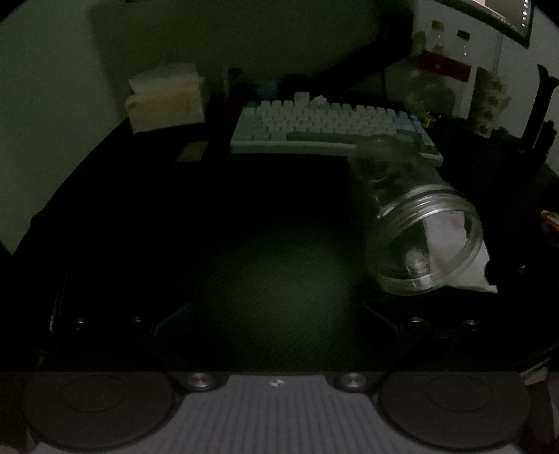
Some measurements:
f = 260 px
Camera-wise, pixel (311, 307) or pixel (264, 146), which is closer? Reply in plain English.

Of pixel (311, 307) and pixel (264, 146), the lower depth value goes to pixel (311, 307).

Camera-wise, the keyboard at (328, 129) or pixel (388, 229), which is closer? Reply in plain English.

Of the keyboard at (328, 129) and pixel (388, 229), the lower depth value goes to pixel (388, 229).

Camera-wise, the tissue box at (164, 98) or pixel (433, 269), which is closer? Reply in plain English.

Of the tissue box at (164, 98) and pixel (433, 269), the lower depth value goes to pixel (433, 269).

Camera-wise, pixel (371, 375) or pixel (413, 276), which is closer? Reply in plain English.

Of pixel (371, 375) and pixel (413, 276), the lower depth value goes to pixel (371, 375).

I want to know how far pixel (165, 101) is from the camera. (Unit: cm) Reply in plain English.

From where the picture was taken, pixel (165, 101) is about 35.1 centimeters away.

